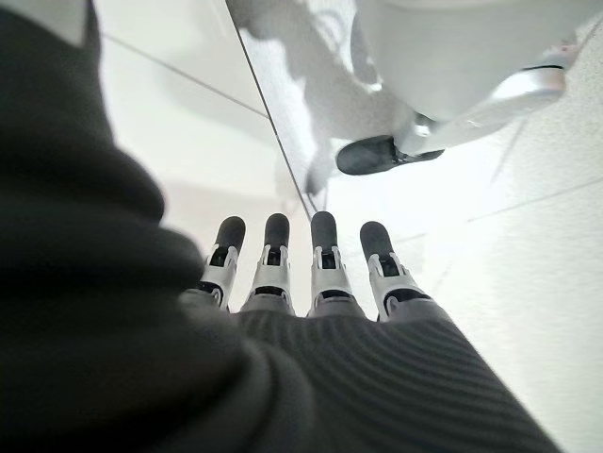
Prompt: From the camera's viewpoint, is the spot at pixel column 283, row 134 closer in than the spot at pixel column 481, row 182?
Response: no

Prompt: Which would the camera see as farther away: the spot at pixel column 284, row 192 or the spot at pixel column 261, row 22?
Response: the spot at pixel column 261, row 22

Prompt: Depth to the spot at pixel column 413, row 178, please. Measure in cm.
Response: approx. 48.6cm

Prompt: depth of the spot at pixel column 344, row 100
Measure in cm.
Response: approx. 50.6cm

